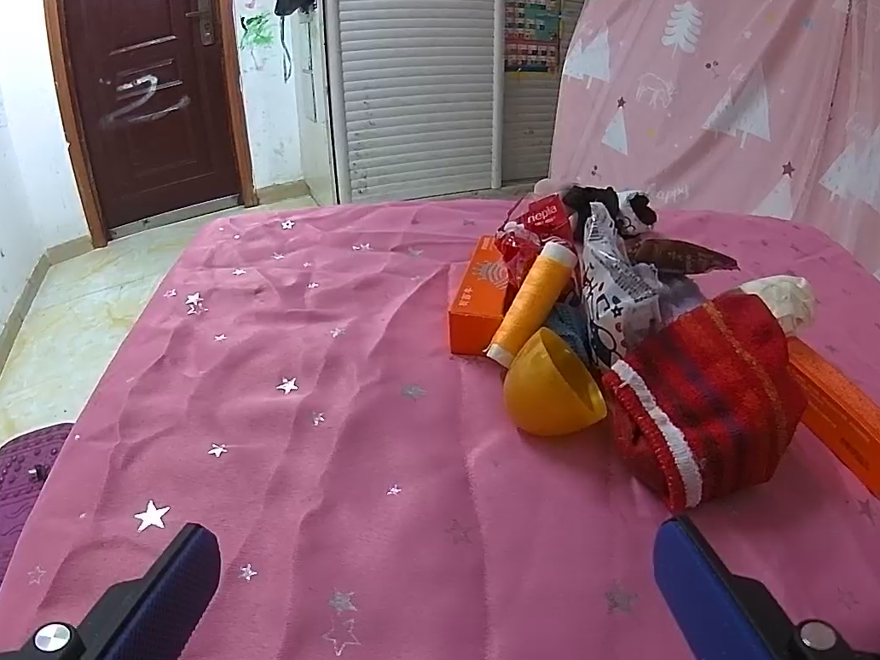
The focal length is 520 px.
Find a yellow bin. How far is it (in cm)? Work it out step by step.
Pixel: (554, 394)
Edge pixels: (520, 351), (575, 431)
Size in pixels = √((575 − 520)² + (431 − 351)²) = 97 px
True size ≈ 3.7 cm
Distance = focal length × true size ÷ size in pixels = 520 × 3.7 ÷ 97 = 19.8 cm
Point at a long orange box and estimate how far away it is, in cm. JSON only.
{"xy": [843, 417], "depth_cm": 18.4}
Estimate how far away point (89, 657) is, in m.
0.062
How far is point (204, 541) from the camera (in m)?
0.104
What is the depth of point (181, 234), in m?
2.264
